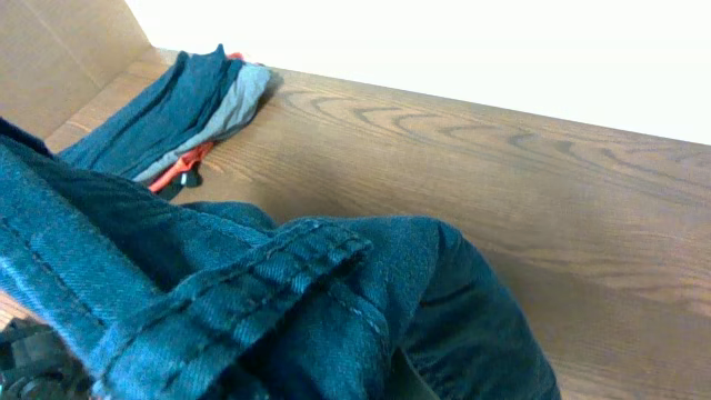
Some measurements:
Comparing the point at column 594, row 67 with the point at column 222, row 61, the nearer to the camera is the point at column 594, row 67.
The distance between the lens and the point at column 120, row 155 is seventy-six centimetres.
Comparing the point at column 258, row 29 and the point at column 616, row 135, the more distant object is the point at column 258, row 29.
The z-distance from the camera to the point at column 588, row 37 is sixty centimetres.
The estimated distance from the point at column 120, row 155 to the point at column 258, row 29 is forty-three centimetres.
From where the picture was taken, the point at column 564, row 213 is about sixty-one centimetres away.
